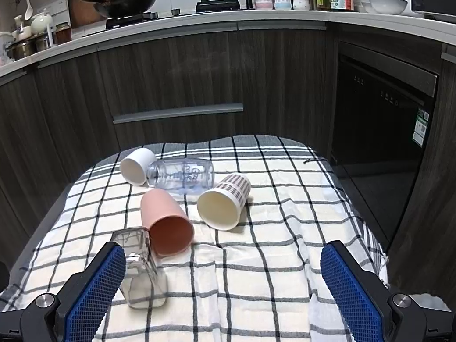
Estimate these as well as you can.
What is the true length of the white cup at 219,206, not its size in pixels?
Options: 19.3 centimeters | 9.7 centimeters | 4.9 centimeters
9.7 centimeters

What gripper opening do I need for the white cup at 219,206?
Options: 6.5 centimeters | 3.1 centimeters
6.5 centimeters

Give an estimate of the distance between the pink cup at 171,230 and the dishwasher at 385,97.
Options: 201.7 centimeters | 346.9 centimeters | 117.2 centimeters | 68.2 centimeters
68.2 centimeters

